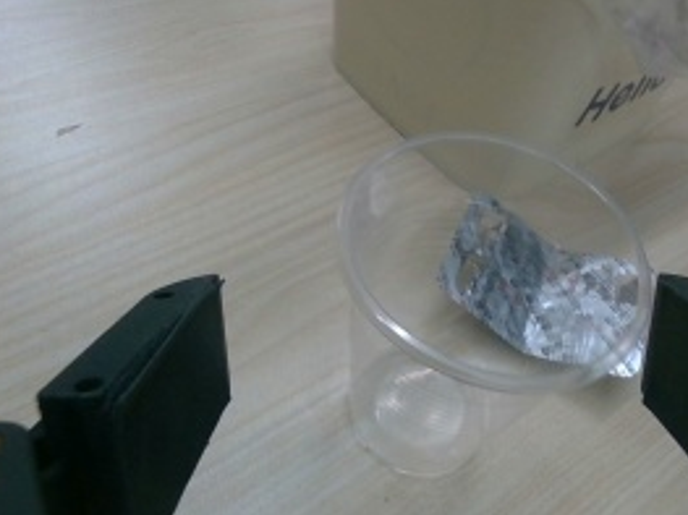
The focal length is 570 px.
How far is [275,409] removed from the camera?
19.7 centimetres

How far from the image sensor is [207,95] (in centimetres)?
29.1

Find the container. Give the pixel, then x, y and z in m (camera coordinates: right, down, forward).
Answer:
(456, 45), at (0.045, -0.085, 0.225)

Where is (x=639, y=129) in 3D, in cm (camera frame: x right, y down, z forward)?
(16.7, -7.3, 30.8)

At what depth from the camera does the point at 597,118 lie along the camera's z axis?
25.0cm

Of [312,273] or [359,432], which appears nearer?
[359,432]

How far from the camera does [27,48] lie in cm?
30.1

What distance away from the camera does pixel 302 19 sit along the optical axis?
0.341 m

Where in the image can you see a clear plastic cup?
(417,409)

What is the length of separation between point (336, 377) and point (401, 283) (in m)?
0.050

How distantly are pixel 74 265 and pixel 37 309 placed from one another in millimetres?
22

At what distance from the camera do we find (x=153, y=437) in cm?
7.3

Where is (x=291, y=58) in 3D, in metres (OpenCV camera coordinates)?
(-0.028, -0.109, 0.316)

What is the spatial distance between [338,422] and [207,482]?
46 mm

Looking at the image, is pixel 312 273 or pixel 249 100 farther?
pixel 249 100

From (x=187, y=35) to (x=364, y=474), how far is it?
252 millimetres

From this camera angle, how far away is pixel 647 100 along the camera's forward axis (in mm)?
275

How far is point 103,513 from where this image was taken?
68 millimetres

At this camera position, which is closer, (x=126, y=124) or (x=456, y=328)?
(x=456, y=328)

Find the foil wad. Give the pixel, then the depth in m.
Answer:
(540, 286), 0.227 m
